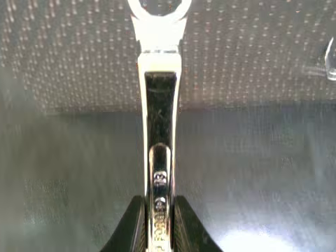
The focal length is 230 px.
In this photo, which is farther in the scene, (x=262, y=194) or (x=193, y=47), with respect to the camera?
(x=262, y=194)

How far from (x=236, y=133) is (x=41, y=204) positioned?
336 millimetres

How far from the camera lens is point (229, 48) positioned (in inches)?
11.23

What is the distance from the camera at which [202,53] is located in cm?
29.5

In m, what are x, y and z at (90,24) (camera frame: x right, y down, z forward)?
(-0.091, -0.118, 0.258)

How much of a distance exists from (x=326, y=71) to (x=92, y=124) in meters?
0.364

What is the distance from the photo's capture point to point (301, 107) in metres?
0.373

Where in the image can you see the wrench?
(159,105)

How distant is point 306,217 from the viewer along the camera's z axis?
320 millimetres

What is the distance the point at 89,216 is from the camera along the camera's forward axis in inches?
13.53

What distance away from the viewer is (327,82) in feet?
1.100

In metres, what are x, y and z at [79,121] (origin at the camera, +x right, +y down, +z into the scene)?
(-0.161, -0.008, 0.403)

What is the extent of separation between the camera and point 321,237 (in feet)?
1.018

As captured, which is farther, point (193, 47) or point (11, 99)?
point (11, 99)

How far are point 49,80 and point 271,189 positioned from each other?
0.375 metres

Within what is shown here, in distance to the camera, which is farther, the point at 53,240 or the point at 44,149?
the point at 44,149

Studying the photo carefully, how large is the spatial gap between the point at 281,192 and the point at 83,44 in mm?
339

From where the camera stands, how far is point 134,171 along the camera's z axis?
0.362 m
